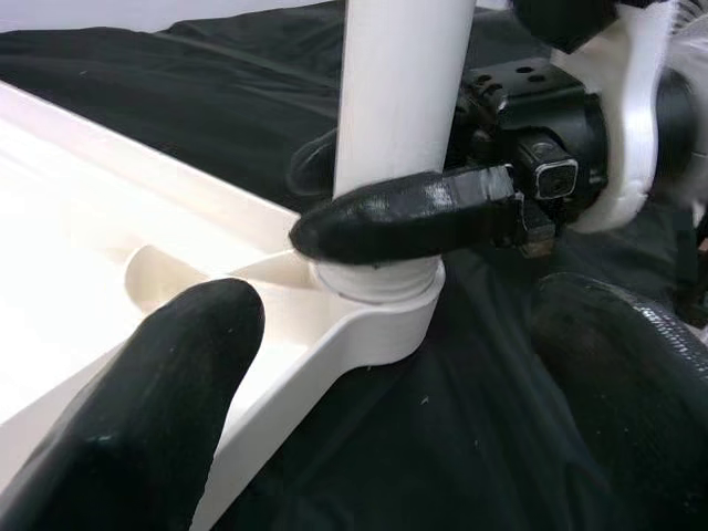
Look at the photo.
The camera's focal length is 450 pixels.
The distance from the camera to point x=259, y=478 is 6 inches.
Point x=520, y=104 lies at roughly 6 inches from the camera.
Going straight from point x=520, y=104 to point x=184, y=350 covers 5 inches.
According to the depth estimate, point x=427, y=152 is 6 inches from the camera.
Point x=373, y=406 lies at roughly 7 inches from the camera.
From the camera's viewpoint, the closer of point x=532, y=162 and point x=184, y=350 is point x=184, y=350.
